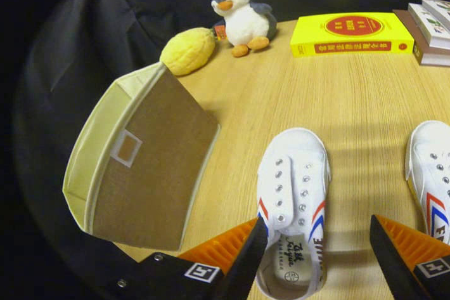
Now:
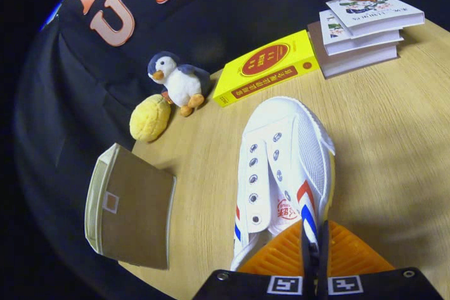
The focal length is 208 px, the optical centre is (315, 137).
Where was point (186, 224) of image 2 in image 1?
[230, 184]
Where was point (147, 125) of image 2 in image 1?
[186, 55]
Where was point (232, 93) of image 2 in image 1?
[314, 46]
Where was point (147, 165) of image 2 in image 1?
[192, 99]
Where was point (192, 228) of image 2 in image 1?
[242, 191]
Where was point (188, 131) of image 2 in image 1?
[240, 73]
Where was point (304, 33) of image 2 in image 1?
[394, 17]
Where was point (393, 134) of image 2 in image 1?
out of view
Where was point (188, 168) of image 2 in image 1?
[241, 115]
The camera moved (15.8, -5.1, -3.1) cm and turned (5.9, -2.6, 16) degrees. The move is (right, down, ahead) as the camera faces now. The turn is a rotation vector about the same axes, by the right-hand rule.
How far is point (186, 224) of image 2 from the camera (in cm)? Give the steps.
Same point in image 1: (230, 184)
Lens distortion: too large to triangulate
Depth by eye ~ 29.3 cm
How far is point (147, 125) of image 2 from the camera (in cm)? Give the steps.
Same point in image 1: (186, 55)
Lens distortion: too large to triangulate
Depth by eye ~ 49.1 cm
